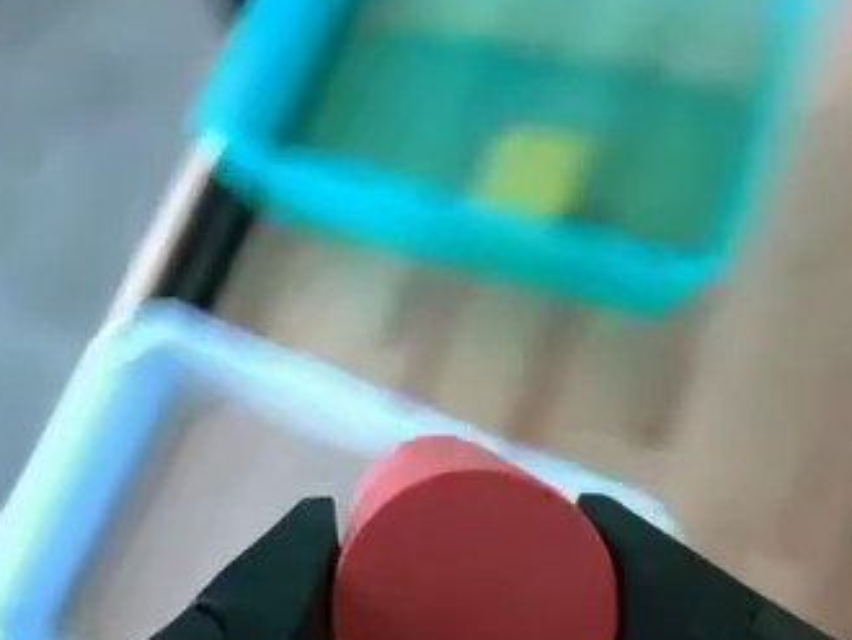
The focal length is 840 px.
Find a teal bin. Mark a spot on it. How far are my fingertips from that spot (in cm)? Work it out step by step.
Where the fingertips would meet: pixel (458, 544), depth ≈ 11.0 cm
Teal bin: pixel (497, 104), depth ≈ 33.9 cm
Forward = object depth − fingertip depth = 33.9 − 11.0 = 22.9 cm
Right of the fingertips ≈ 3.7 cm
Down from the fingertips ≈ -13.8 cm
Distance = √(forward² + right² + down²) = √(22.9² + 3.7² + (-13.8)²) = 27.0 cm
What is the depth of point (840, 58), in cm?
31.9
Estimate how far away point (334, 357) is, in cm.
32.2
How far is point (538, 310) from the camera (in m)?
0.31
